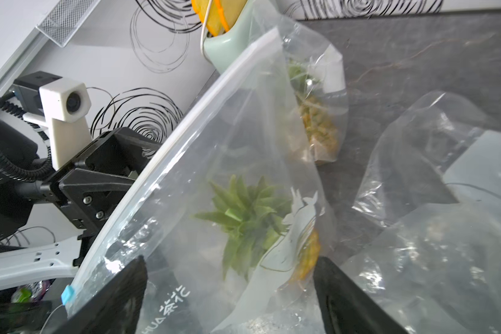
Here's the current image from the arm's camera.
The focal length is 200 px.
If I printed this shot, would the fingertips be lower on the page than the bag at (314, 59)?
yes

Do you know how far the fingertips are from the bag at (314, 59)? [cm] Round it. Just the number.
33

